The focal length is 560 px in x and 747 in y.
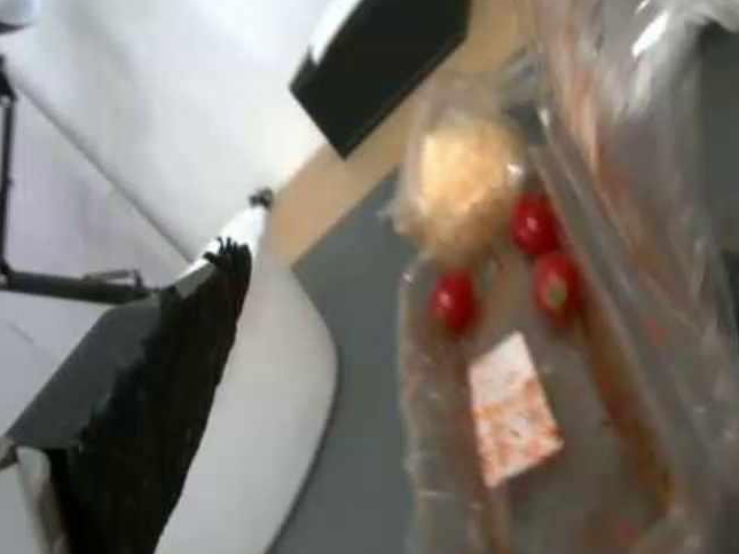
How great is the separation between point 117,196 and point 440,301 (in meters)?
0.854

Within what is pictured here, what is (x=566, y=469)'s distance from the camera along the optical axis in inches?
8.41

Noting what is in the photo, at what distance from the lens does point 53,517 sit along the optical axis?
0.075 metres

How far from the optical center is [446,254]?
337 mm

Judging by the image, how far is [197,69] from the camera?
2.888ft

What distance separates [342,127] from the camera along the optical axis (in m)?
0.740

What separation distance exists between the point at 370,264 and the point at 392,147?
19.3 cm

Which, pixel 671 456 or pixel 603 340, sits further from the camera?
pixel 603 340

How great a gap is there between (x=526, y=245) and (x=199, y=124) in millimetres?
745

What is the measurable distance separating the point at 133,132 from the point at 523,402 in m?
0.869

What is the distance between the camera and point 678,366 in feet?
0.649

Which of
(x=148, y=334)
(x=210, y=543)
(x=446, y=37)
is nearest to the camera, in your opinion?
(x=148, y=334)

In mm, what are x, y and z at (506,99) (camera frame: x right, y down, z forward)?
(100, -97, 392)

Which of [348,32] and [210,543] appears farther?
[348,32]

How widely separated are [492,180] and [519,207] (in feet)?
0.082

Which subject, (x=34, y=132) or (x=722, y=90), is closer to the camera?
(x=722, y=90)

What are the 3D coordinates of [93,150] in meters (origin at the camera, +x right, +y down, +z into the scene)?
(-0.456, -0.160, 0.989)

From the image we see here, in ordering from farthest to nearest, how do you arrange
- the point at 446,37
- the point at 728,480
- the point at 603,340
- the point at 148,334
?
the point at 446,37, the point at 603,340, the point at 728,480, the point at 148,334

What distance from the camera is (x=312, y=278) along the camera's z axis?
0.552 m

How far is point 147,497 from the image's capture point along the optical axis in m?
0.091

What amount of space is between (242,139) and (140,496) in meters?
0.876

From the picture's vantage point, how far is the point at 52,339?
3.936ft

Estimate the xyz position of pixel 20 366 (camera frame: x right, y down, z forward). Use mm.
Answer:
(-666, 129, 1163)
